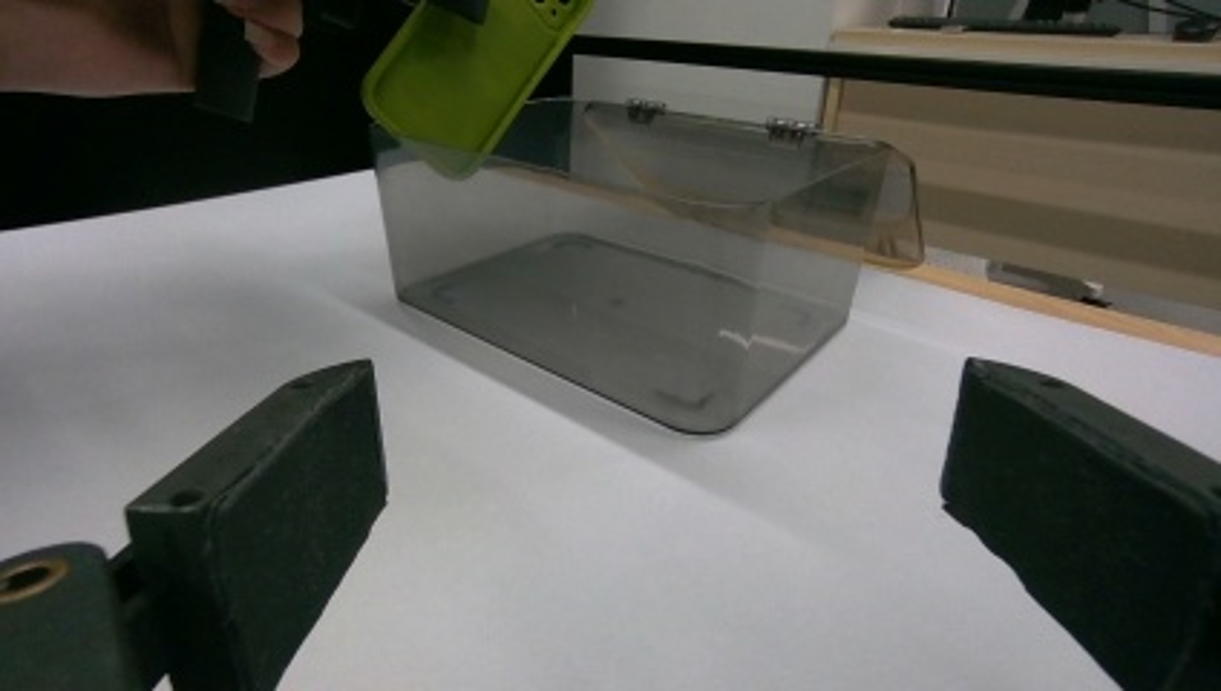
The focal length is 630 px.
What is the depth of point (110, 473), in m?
0.231
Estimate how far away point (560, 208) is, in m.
0.256
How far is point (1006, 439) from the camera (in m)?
0.082
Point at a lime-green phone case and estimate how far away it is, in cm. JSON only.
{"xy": [450, 79], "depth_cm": 34.8}
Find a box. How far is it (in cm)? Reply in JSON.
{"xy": [643, 249], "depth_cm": 23.7}
